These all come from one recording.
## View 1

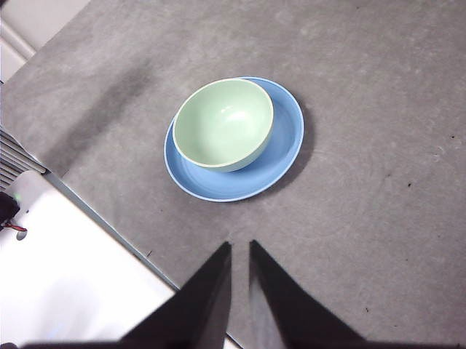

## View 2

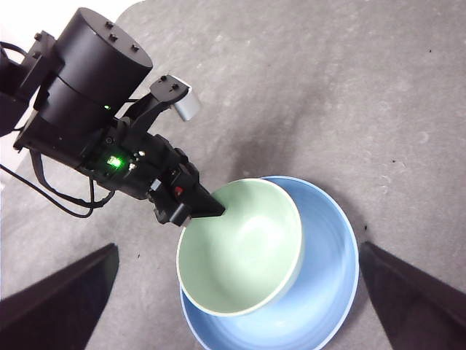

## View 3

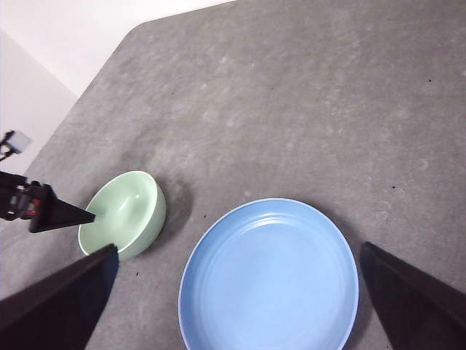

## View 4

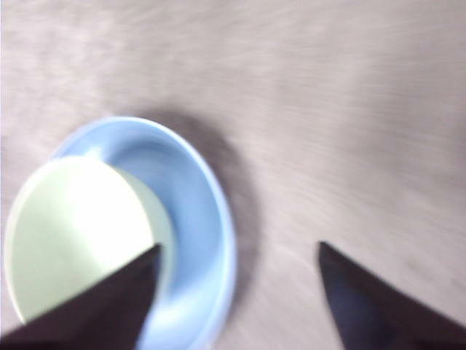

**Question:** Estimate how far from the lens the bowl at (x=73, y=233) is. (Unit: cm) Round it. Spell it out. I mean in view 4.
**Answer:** twenty-six centimetres

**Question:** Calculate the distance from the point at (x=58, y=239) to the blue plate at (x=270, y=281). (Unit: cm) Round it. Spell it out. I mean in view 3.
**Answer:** forty-one centimetres

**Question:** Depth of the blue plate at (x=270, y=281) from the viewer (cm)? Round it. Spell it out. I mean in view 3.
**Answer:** thirty-six centimetres

